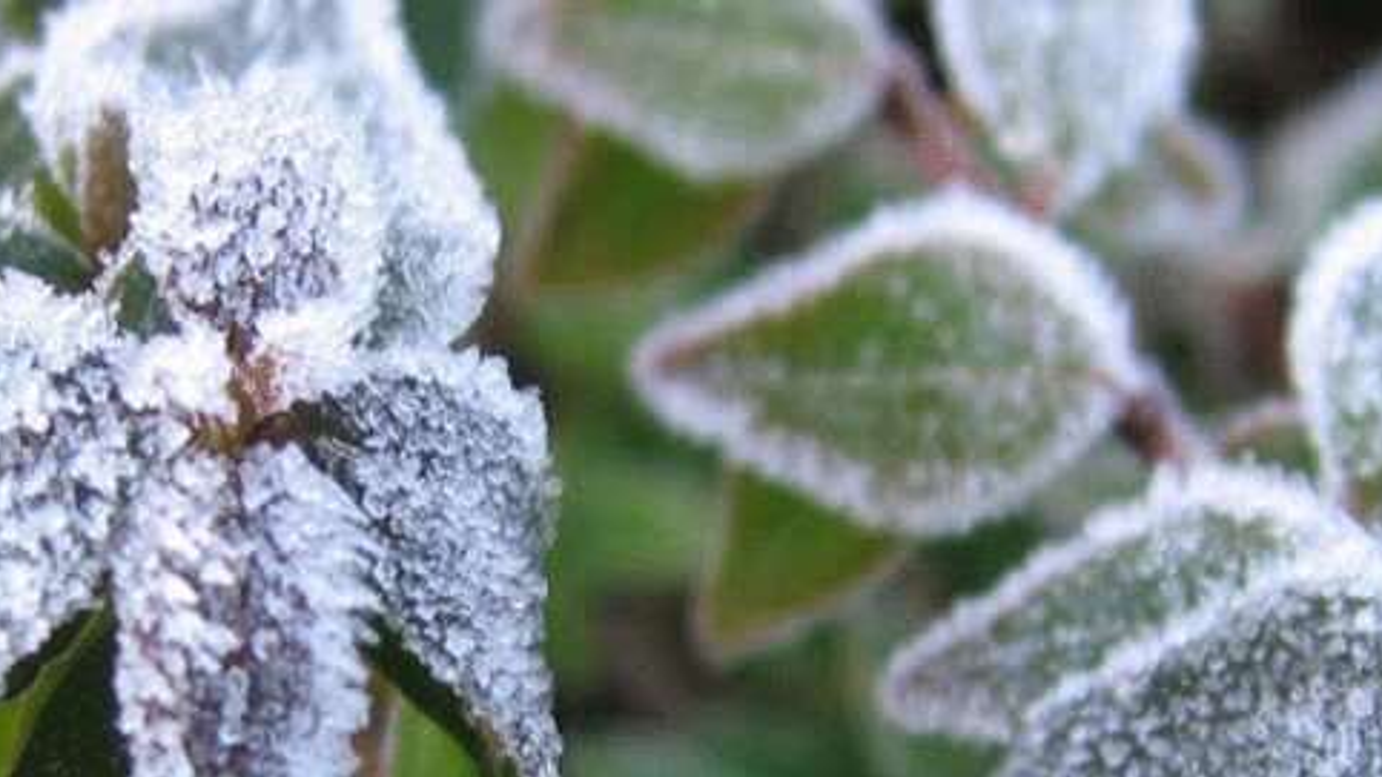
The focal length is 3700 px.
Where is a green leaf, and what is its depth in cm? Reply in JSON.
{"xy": [904, 368], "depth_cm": 19.1}
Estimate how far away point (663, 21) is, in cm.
21.5
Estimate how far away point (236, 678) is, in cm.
14.4
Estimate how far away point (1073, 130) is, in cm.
20.8
